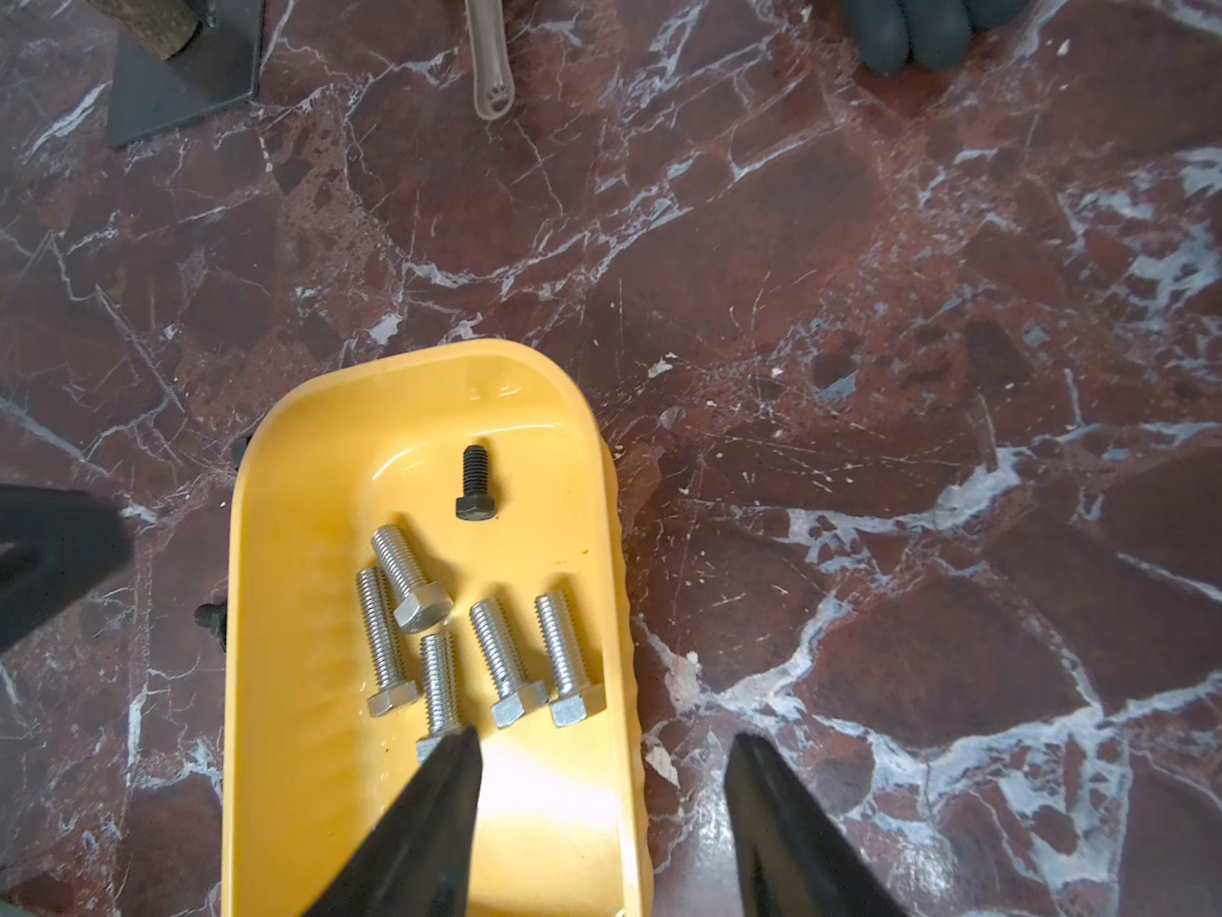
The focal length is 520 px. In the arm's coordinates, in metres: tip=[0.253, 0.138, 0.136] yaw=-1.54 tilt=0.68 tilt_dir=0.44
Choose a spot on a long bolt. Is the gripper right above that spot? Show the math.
Long bolt: at (568, 670)
Where the gripper would land: (698, 637)
Offset right in the image: about -0.051 m
Offset up in the image: about -0.012 m
Image right, in the arm's axes = (cos(yaw), sin(yaw)) = (cos(-1.54), sin(-1.54)) = (0.031, -1.000)
Image up, in the arm's axes = (-sin(yaw), cos(yaw)) = (1.000, 0.031)
Move = offset right * image right + offset up * image up = -0.051 * (0.031, -1.000) + (-0.012) * (1.000, 0.031) = (-0.014, 0.051) m
Goal = tip + move = (0.253, 0.138) + (-0.014, 0.051) = (0.239, 0.189) m
Length of the move = sqrt((-0.014)^2 + 0.051^2) = 0.053 m
Lined up (within 0.02 m)? 0.053 >= 0.02, so no
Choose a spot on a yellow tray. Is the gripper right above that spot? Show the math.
Yellow tray: at (360, 444)
Where the gripper would land: (698, 637)
Offset right in the image: about -0.162 m
Offset up in the image: about 0.081 m
Image right, in the arm's axes = (cos(yaw), sin(yaw)) = (cos(-1.54), sin(-1.54)) = (0.031, -1.000)
Image up, in the arm's axes = (-sin(yaw), cos(yaw)) = (1.000, 0.031)
Move = offset right * image right + offset up * image up = -0.162 * (0.031, -1.000) + 0.081 * (1.000, 0.031) = (0.076, 0.165) m
Goal = tip + move = (0.253, 0.138) + (0.076, 0.165) = (0.329, 0.303) m
Length of the move = sqrt(0.076^2 + 0.165^2) = 0.182 m
Lined up (within 0.02 m)? 0.182 >= 0.02, so no
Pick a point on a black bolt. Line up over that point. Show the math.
Black bolt: at (476, 504)
Where the gripper would land: (698, 637)
Offset right in the image: about -0.098 m
Offset up in the image: about 0.053 m
Image right, in the arm's axes = (cos(yaw), sin(yaw)) = (cos(-1.54), sin(-1.54)) = (0.031, -1.000)
Image up, in the arm's axes = (-sin(yaw), cos(yaw)) = (1.000, 0.031)
Move = offset right * image right + offset up * image up = -0.098 * (0.031, -1.000) + 0.053 * (1.000, 0.031) = (0.050, 0.100) m
Goal = tip + move = (0.253, 0.138) + (0.050, 0.100) = (0.303, 0.238) m
Length of the move = sqrt(0.050^2 + 0.100^2) = 0.112 m
Already lined up (within 0.02 m)? 0.112 >= 0.02, so no
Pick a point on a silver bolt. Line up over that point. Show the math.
Silver bolt: at (426, 603)
Where the gripper would land: (698, 637)
Offset right in the image: about -0.118 m
Offset up in the image: about 0.012 m
Image right, in the arm's axes = (cos(yaw), sin(yaw)) = (cos(-1.54), sin(-1.54)) = (0.031, -1.000)
Image up, in the arm's axes = (-sin(yaw), cos(yaw)) = (1.000, 0.031)
Move = offset right * image right + offset up * image up = -0.118 * (0.031, -1.000) + 0.012 * (1.000, 0.031) = (0.008, 0.118) m
Goal = tip + move = (0.253, 0.138) + (0.008, 0.118) = (0.261, 0.256) m
Length of the move = sqrt(0.008^2 + 0.118^2) = 0.118 m
Already lined up (within 0.02 m)? 0.118 >= 0.02, so no
